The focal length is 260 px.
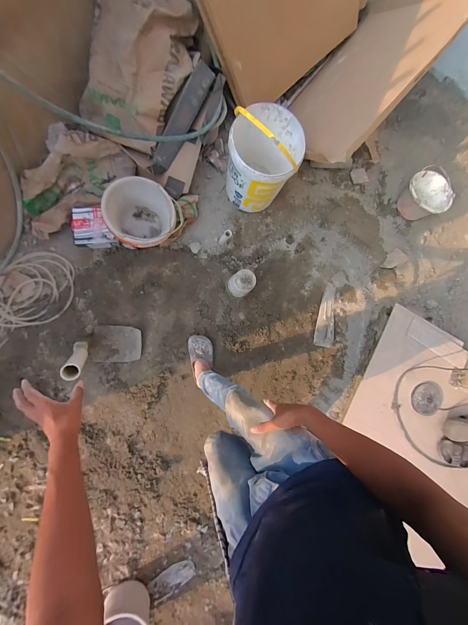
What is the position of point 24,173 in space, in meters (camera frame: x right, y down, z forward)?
(-0.835, -0.551, 1.040)

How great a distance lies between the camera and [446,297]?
4.804 feet

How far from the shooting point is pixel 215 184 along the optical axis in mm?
1322

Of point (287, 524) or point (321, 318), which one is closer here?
point (287, 524)

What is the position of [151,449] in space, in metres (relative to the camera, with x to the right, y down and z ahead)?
(-0.385, 0.640, 1.227)

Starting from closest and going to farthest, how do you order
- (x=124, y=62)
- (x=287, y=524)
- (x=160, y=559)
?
(x=287, y=524)
(x=124, y=62)
(x=160, y=559)

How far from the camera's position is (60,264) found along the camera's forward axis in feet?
3.96

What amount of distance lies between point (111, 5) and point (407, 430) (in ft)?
7.10

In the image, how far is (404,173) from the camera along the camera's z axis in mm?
1466

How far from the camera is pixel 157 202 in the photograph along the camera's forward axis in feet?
3.78

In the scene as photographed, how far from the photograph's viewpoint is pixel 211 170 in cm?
131.3

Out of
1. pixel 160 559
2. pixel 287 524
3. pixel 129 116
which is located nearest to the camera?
pixel 287 524

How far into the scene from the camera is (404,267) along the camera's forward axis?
1.43 metres

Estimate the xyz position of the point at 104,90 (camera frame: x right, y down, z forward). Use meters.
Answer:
(-0.484, -0.830, 0.980)

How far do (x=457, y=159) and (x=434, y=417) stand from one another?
139.8 centimetres

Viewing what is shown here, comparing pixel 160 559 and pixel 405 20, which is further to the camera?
pixel 160 559

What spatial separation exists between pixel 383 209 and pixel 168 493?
71.41 inches

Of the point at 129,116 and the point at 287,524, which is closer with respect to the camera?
the point at 287,524

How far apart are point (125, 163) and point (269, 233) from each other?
75.8cm

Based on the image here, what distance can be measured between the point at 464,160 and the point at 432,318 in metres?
0.89

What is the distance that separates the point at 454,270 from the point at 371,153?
0.79 meters

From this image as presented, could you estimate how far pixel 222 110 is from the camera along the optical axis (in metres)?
1.17

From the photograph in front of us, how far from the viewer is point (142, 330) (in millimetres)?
1256
